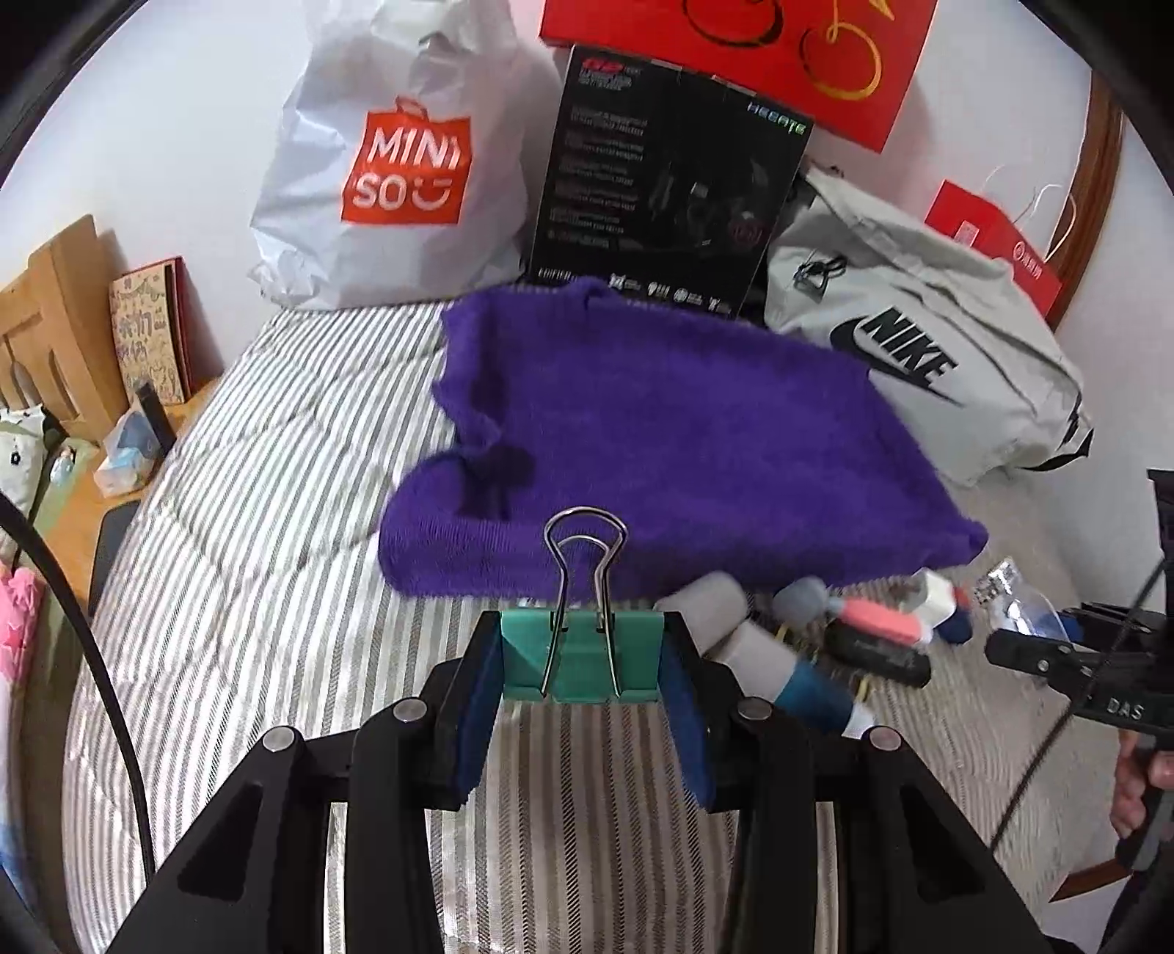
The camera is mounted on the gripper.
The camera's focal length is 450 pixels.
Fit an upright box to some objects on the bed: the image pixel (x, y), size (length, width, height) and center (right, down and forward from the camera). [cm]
purple towel: [768, 461]; [35.0, 21.6, 3.9]; [8.3, -3.4, 26.3] cm

